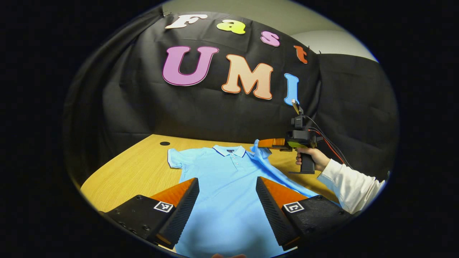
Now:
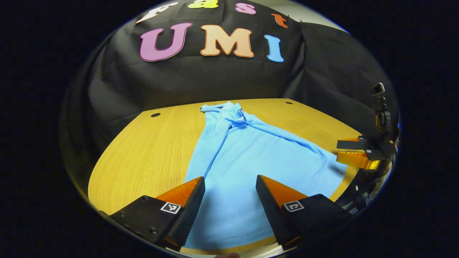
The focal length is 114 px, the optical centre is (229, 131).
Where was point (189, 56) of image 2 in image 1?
[210, 89]
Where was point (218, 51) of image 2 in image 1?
[238, 89]
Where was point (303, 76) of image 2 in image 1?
[315, 121]
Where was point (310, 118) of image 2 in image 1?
hidden
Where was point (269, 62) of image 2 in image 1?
[285, 106]
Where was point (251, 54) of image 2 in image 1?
[270, 96]
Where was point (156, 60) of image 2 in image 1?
[177, 85]
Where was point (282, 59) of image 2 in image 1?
[297, 103]
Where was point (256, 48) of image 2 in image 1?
[275, 89]
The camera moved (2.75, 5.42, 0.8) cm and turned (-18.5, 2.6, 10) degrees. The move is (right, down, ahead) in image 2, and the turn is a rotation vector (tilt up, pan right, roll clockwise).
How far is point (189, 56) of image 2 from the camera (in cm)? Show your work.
In image 1: (210, 89)
Lens distortion: too large to triangulate
Depth ≈ 47.4 cm
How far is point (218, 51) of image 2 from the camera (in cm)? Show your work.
In image 1: (238, 89)
Lens distortion: too large to triangulate
Depth ≈ 49.9 cm
